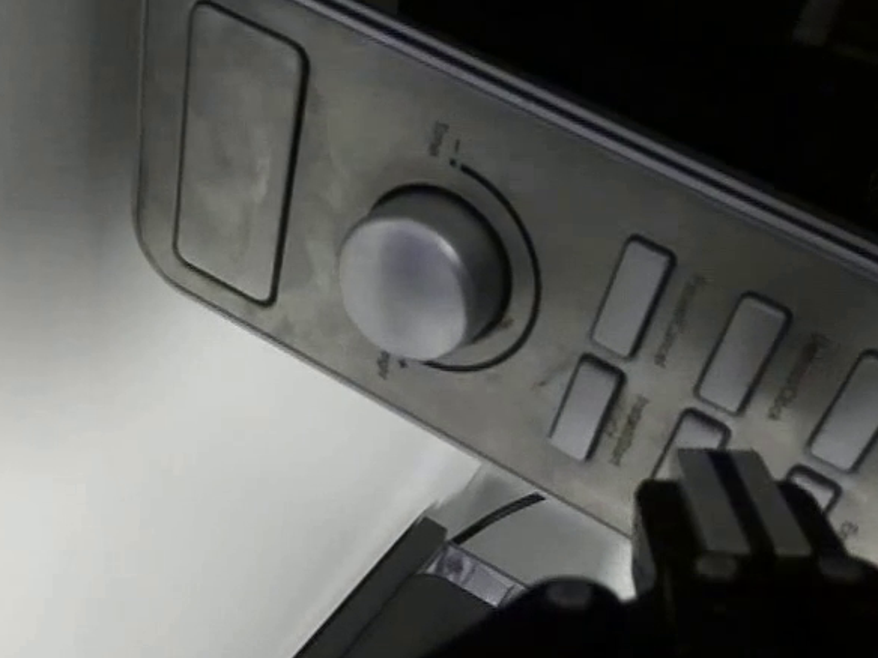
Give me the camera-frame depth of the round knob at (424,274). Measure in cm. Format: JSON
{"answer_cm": 19.2}
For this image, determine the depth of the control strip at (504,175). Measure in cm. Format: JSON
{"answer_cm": 18.7}
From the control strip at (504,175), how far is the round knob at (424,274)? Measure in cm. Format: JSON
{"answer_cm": 2.2}
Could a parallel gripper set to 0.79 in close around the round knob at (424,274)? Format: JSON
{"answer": false}
